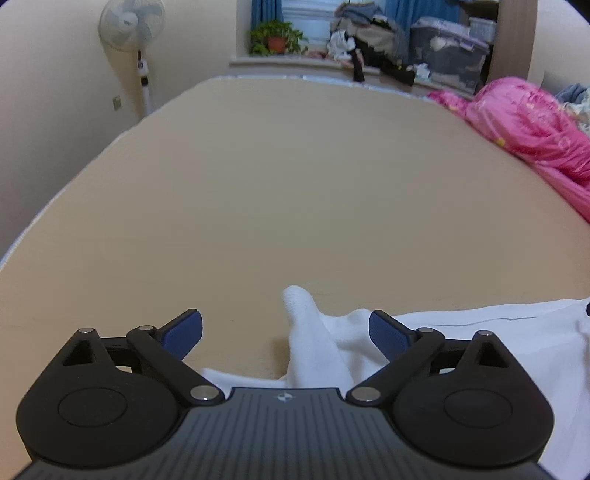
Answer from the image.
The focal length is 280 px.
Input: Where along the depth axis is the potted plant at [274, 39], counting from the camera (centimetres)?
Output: 163.1cm.
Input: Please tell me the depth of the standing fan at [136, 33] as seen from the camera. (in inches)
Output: 42.5in.
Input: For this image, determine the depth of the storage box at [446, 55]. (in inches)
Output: 53.1in.
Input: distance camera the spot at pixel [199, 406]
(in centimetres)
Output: 5.6cm.
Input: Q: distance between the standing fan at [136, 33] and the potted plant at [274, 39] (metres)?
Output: 1.012m.
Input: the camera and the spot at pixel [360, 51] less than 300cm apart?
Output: Yes.
